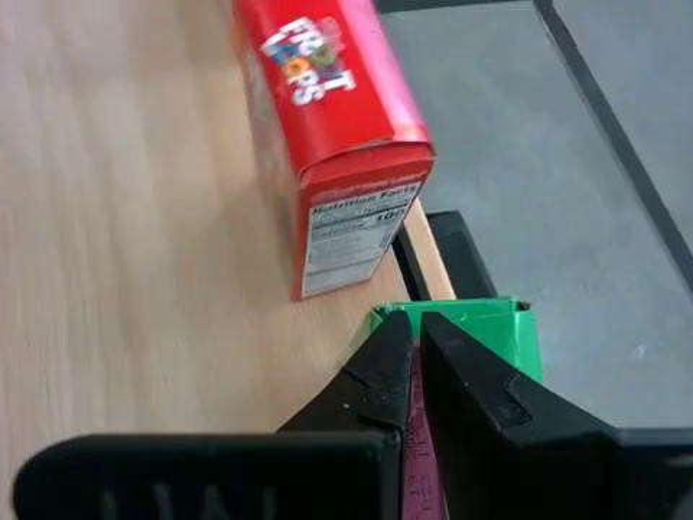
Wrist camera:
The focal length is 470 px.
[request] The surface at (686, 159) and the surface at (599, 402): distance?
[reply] 88.1 cm
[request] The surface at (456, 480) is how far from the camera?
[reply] 7.5 cm
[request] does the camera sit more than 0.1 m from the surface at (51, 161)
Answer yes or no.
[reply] yes
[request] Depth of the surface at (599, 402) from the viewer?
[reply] 111.7 cm
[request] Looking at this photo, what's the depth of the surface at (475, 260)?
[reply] 66.9 cm
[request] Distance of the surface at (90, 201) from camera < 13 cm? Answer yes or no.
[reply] no
